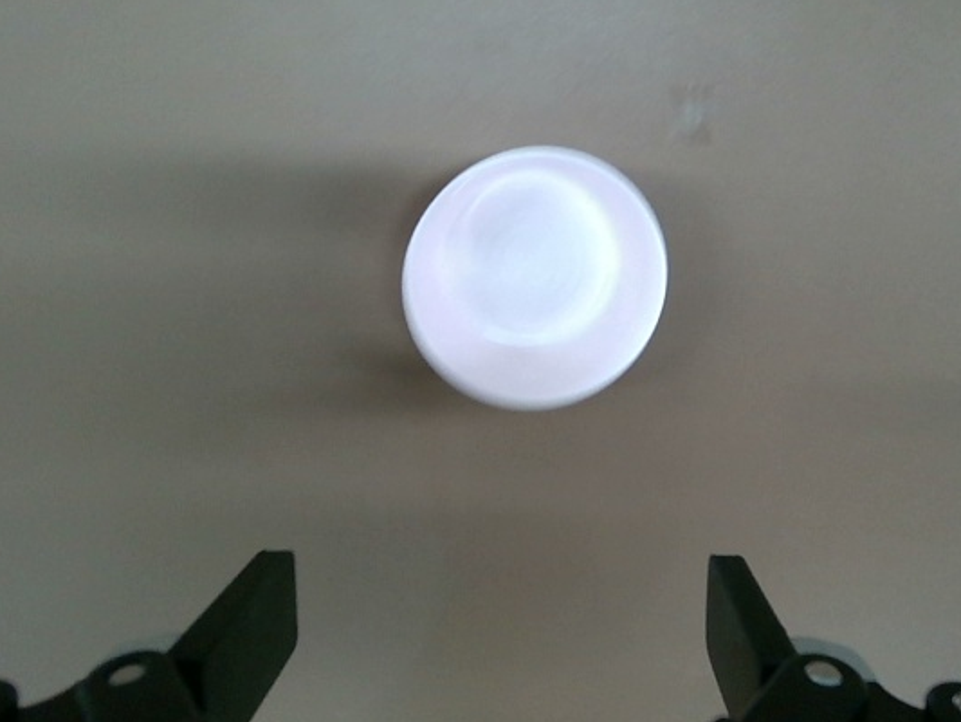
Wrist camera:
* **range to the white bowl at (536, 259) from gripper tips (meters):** 0.21
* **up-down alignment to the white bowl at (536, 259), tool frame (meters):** up by 0.07
